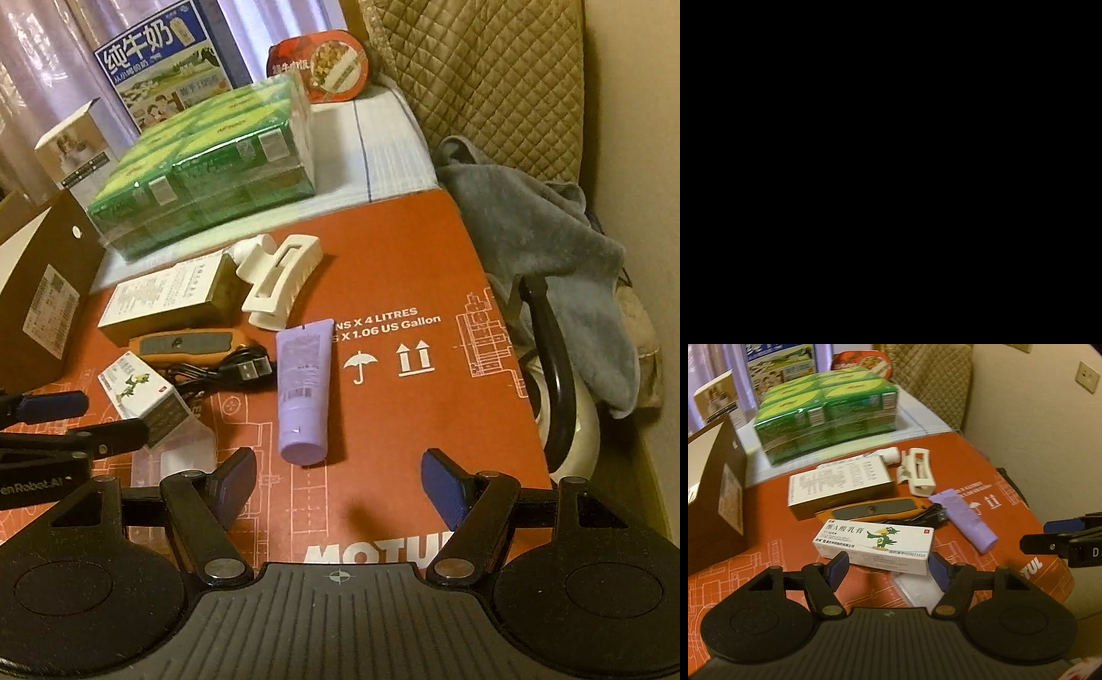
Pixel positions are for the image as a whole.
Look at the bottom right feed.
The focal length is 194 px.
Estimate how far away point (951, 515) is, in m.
0.246
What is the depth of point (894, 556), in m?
0.168
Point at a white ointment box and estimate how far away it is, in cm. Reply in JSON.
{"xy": [875, 546], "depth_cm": 18.0}
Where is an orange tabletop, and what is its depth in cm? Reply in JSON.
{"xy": [773, 535], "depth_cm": 23.6}
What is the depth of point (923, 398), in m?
0.705
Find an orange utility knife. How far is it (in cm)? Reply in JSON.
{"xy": [873, 509], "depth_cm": 24.4}
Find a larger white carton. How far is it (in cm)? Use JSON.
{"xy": [840, 484], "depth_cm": 24.5}
